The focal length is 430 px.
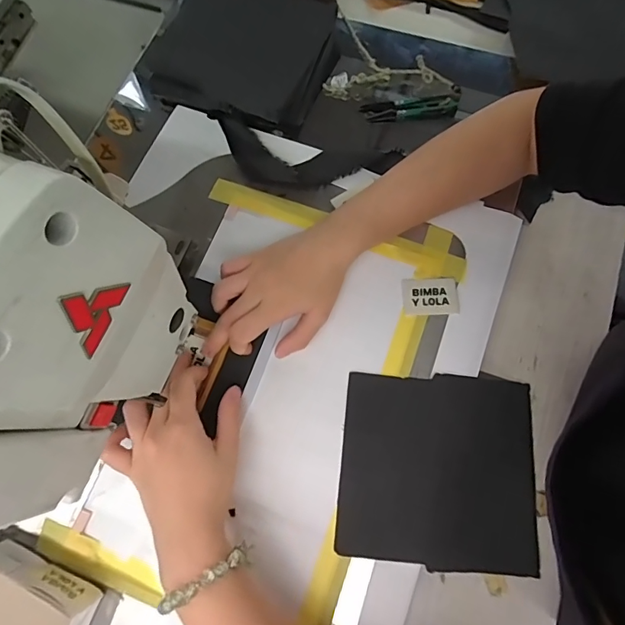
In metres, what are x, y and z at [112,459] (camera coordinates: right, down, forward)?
(-0.151, 0.110, 0.340)

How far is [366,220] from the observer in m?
0.363

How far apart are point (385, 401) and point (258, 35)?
426 mm

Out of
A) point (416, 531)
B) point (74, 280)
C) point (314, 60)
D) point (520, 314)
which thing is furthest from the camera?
point (314, 60)

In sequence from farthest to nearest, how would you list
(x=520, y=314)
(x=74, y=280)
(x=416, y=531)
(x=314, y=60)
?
1. (x=314, y=60)
2. (x=520, y=314)
3. (x=416, y=531)
4. (x=74, y=280)

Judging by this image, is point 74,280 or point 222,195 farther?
point 222,195

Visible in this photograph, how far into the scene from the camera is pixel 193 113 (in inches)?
17.78

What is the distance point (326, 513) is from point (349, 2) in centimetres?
55.8

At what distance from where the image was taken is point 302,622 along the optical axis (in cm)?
34.9

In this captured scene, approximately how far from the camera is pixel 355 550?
1.152 feet

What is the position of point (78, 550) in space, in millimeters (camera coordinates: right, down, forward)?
(-189, 191, 371)

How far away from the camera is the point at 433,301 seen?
1.277 feet

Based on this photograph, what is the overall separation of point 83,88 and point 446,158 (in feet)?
1.427

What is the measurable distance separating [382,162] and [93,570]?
439 millimetres

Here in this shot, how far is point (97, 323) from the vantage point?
7.98 inches

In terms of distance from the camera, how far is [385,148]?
0.435 m

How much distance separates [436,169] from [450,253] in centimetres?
8.2

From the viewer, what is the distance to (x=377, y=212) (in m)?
0.362

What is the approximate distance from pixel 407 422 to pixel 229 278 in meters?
0.200

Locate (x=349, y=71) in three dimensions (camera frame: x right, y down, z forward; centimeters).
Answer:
(4.0, -26.4, 44.6)

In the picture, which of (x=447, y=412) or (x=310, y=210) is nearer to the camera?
(x=447, y=412)

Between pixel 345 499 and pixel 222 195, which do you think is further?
pixel 222 195

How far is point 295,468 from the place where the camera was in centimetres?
37.4
